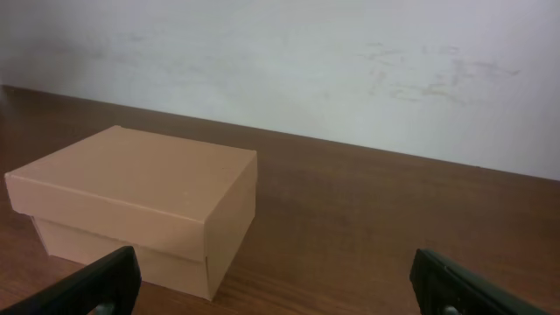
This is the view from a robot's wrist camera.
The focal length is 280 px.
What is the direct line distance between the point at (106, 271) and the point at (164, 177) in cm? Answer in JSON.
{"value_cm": 20.7}
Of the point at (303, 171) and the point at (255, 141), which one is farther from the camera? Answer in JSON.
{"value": "point at (255, 141)"}
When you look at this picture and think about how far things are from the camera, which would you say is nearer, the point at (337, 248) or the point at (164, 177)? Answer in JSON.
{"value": "point at (164, 177)"}
